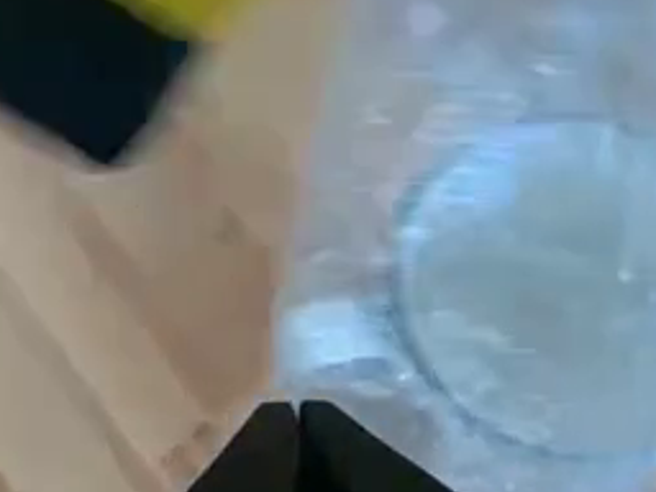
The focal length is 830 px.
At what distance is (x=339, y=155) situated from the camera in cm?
32.8

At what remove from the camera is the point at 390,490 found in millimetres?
78

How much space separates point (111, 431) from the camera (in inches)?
11.54

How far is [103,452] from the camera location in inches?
11.44

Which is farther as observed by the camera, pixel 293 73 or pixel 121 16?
pixel 293 73

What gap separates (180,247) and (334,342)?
13.1cm

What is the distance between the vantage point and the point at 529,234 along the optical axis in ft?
0.665

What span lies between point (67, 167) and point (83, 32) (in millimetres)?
231

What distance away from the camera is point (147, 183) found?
1.066 feet

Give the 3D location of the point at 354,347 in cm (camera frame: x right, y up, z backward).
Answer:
(0.6, -2.4, -20.1)

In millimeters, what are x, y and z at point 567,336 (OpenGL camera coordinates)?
(54, -21, -198)

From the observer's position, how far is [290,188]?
1.066 feet

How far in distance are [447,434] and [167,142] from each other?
18.4cm

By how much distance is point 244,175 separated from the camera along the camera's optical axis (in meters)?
0.326

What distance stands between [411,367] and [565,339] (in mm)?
35

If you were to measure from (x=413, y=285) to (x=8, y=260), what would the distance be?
184 mm

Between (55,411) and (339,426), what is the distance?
228 mm

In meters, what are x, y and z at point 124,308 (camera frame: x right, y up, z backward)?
(-0.078, -0.024, -0.308)

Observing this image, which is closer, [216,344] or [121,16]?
[121,16]

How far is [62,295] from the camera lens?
1.015ft
